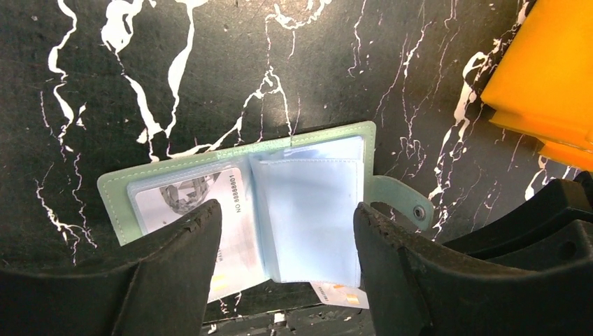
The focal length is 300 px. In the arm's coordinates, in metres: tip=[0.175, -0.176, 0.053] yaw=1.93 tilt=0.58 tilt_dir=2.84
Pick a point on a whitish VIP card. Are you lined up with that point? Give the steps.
Whitish VIP card: pixel (167, 201)
Going straight down, the gripper lands at: (270, 185)
Offset right in the image ≈ -0.054 m
Offset up in the image ≈ -0.001 m
Image right, in the arm's axes = (cos(yaw), sin(yaw)) = (cos(1.93), sin(1.93)) = (-0.352, 0.936)
Image up, in the arm's axes = (-sin(yaw), cos(yaw)) = (-0.936, -0.352)
Move = offset right × image right + offset up × image up = -0.054 × (-0.352, 0.936) + (-0.001) × (-0.936, -0.352) = (0.020, -0.050) m
Target = tip + move = (0.175, -0.176) + (0.020, -0.050) = (0.195, -0.226) m
Distance to move = √(0.020² + (-0.050)²) = 0.054 m
Lined up (within 0.02 m)? 0.054 ≥ 0.02, so no
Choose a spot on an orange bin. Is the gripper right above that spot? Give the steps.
Orange bin: pixel (538, 92)
Going straight down, the gripper lands at: (270, 185)
Offset right in the image ≈ 0.168 m
Offset up in the image ≈ 0.046 m
Image right, in the arm's axes = (cos(yaw), sin(yaw)) = (cos(1.93), sin(1.93)) = (-0.352, 0.936)
Image up, in the arm's axes = (-sin(yaw), cos(yaw)) = (-0.936, -0.352)
Move = offset right × image right + offset up × image up = 0.168 × (-0.352, 0.936) + 0.046 × (-0.936, -0.352) = (-0.102, 0.141) m
Target = tip + move = (0.175, -0.176) + (-0.102, 0.141) = (0.073, -0.035) m
Distance to move = √((-0.102)² + 0.141²) = 0.174 m
Lined up (within 0.02 m)? 0.174 ≥ 0.02, so no
